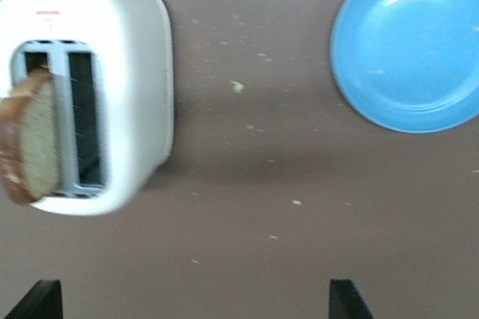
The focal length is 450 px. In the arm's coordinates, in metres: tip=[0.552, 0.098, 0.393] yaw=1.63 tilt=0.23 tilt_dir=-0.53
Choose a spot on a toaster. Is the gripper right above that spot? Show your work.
Toaster: at (99, 96)
Spot straight below the gripper: (259, 78)
Gap right in the image ≈ -0.133 m
Gap up in the image ≈ 0.015 m (measured in the arm's xy plane; from this camera angle, the point appears below the landing spot)
Image right, in the arm's axes = (cos(yaw), sin(yaw)) = (cos(1.63), sin(1.63)) = (-0.059, 0.998)
Image up, in the arm's axes = (-sin(yaw), cos(yaw)) = (-0.998, -0.059)
Move = gap right × image right + gap up × image up = -0.133 × (-0.059, 0.998) + 0.015 × (-0.998, -0.059) = (-0.007, -0.134) m
Target = tip + move = (0.552, 0.098) + (-0.007, -0.134) = (0.545, -0.036) m
Distance to move = √((-0.007)² + (-0.134)²) = 0.134 m
Lined up (within 0.02 m)? 0.134 ≥ 0.02, so no
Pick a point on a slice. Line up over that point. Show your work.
Slice: at (27, 139)
Spot straight below the gripper: (259, 78)
Gap right in the image ≈ -0.176 m
Gap up in the image ≈ -0.010 m
Image right, in the arm's axes = (cos(yaw), sin(yaw)) = (cos(1.63), sin(1.63)) = (-0.059, 0.998)
Image up, in the arm's axes = (-sin(yaw), cos(yaw)) = (-0.998, -0.059)
Move = gap right × image right + gap up × image up = -0.176 × (-0.059, 0.998) + (-0.010) × (-0.998, -0.059) = (0.020, -0.175) m
Target = tip + move = (0.552, 0.098) + (0.020, -0.175) = (0.572, -0.077) m
Distance to move = √(0.020² + (-0.175)²) = 0.176 m
Lined up before the move (within 0.02 m)? 0.176 ≥ 0.02, so no
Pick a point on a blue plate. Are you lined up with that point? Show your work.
Blue plate: at (427, 42)
Spot straight below the gripper: (259, 78)
Gap right in the image ≈ 0.190 m
Gap up in the image ≈ 0.042 m
Image right, in the arm's axes = (cos(yaw), sin(yaw)) = (cos(1.63), sin(1.63)) = (-0.059, 0.998)
Image up, in the arm's axes = (-sin(yaw), cos(yaw)) = (-0.998, -0.059)
Move = gap right × image right + gap up × image up = 0.190 × (-0.059, 0.998) + 0.042 × (-0.998, -0.059) = (-0.053, 0.187) m
Target = tip + move = (0.552, 0.098) + (-0.053, 0.187) = (0.499, 0.285) m
Distance to move = √((-0.053)² + 0.187²) = 0.194 m
Lined up (within 0.02 m)? 0.194 ≥ 0.02, so no
